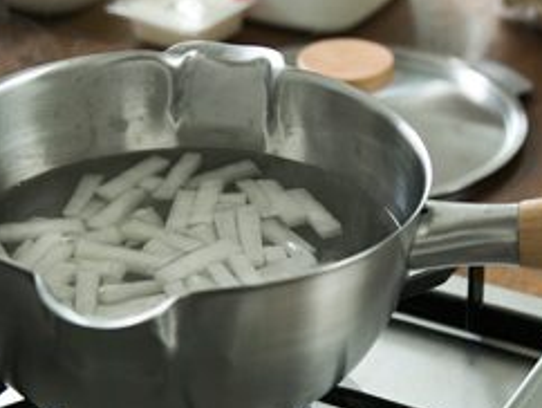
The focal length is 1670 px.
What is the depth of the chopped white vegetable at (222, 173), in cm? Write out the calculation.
Opposite edges: (195, 186), (257, 165)
Real size: about 3.1 cm
Size in pixels = sqrt((257 - 195)^2 + (186 - 165)^2) = 65 px
Depth = focal length * real size / size in pixels = 1670 * 3.1 / 65 = 79.6 cm
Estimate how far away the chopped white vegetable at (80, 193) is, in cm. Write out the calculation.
Opposite edges: (94, 173), (69, 217)
Real size: about 2.3 cm
Size in pixels = sqrt((94 - 69)^2 + (217 - 173)^2) = 51 px
Depth = focal length * real size / size in pixels = 1670 * 2.3 / 51 = 75.3 cm
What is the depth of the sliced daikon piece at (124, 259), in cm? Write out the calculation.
Opposite edges: (76, 245), (163, 266)
Real size: about 3.8 cm
Size in pixels = sqrt((163 - 76)^2 + (266 - 245)^2) = 89 px
Depth = focal length * real size / size in pixels = 1670 * 3.8 / 89 = 71.3 cm
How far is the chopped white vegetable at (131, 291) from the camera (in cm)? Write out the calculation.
Opposite edges: (98, 296), (162, 288)
Real size: about 2.7 cm
Size in pixels = sqrt((162 - 98)^2 + (296 - 288)^2) = 64 px
Depth = focal length * real size / size in pixels = 1670 * 2.7 / 64 = 70.5 cm
